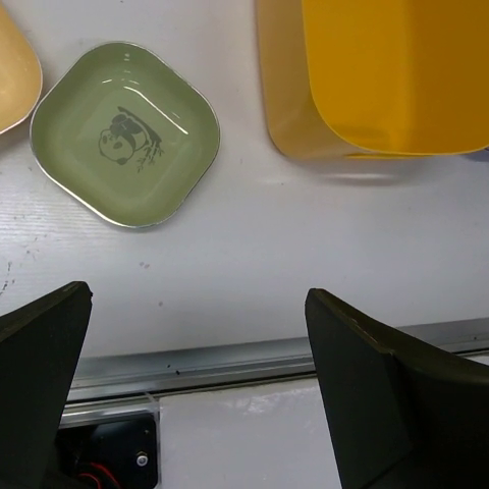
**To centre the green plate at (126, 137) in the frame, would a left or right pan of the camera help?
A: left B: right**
A

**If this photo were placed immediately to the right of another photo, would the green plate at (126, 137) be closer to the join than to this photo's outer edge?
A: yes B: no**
A

